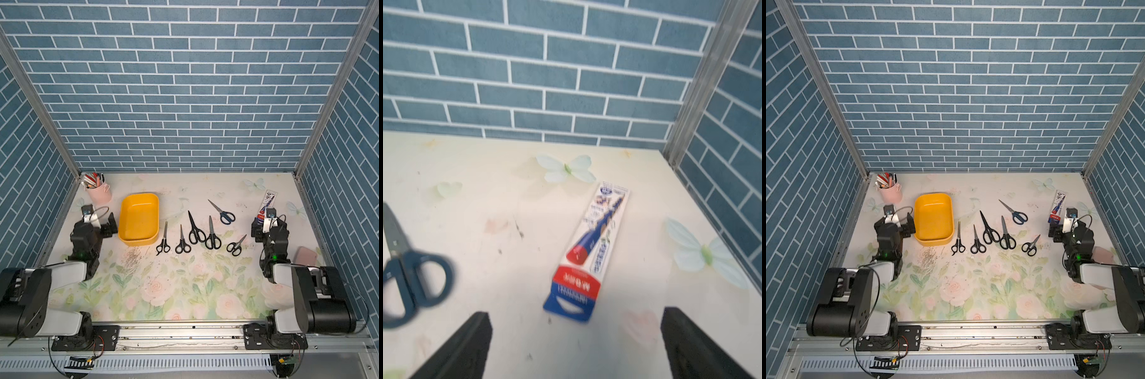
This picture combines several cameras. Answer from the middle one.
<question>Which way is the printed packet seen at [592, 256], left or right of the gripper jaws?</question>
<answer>Right.</answer>
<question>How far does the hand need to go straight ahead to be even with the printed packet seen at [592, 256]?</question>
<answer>4.4 in.</answer>
